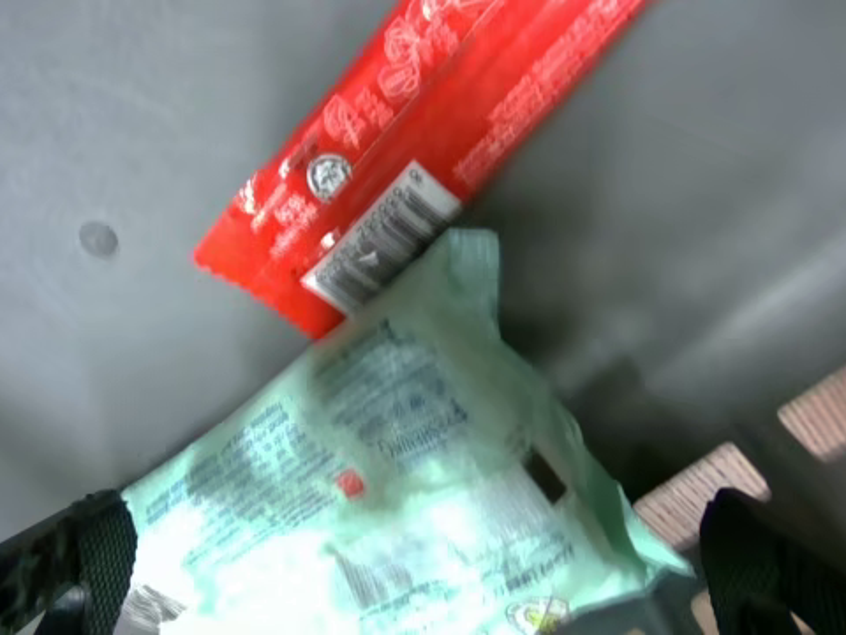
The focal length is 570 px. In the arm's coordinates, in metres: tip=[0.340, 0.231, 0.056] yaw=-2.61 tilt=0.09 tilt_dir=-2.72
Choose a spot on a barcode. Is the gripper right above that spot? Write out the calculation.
Barcode: pixel (409, 214)
Where the gripper would land: (410, 467)
Gap right in the image ≈ 0.001 m
Gap up in the image ≈ 0.043 m
Image right, in the arm's axes = (cos(yaw), sin(yaw)) = (cos(-2.61), sin(-2.61)) = (-0.862, -0.507)
Image up, in the arm's axes = (-sin(yaw), cos(yaw)) = (0.507, -0.862)
Move = gap right × image right + gap up × image up = 0.001 × (-0.862, -0.507) + 0.043 × (0.507, -0.862) = (0.021, -0.038) m
Goal = tip + move = (0.340, 0.231) + (0.021, -0.038) = (0.361, 0.193) m
Distance to move = √(0.021² + (-0.038)²) = 0.043 m
Lined up (within 0.02 m)? 0.043 ≥ 0.02, so no
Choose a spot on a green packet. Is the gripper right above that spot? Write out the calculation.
Green packet: pixel (397, 503)
Where the gripper would land: (410, 467)
Gap right in the image ≈ -0.003 m
Gap up in the image ≈ -0.007 m
Image right, in the arm's axes = (cos(yaw), sin(yaw)) = (cos(-2.61), sin(-2.61)) = (-0.862, -0.507)
Image up, in the arm's axes = (-sin(yaw), cos(yaw)) = (0.507, -0.862)
Move = gap right × image right + gap up × image up = -0.003 × (-0.862, -0.507) + (-0.007) × (0.507, -0.862) = (-0.001, 0.008) m
Goal = tip + move = (0.340, 0.231) + (-0.001, 0.008) = (0.339, 0.239) m
Distance to move = √((-0.001)² + 0.008²) = 0.008 m
Lined up (within 0.02 m)? 0.008 < 0.02, so yes
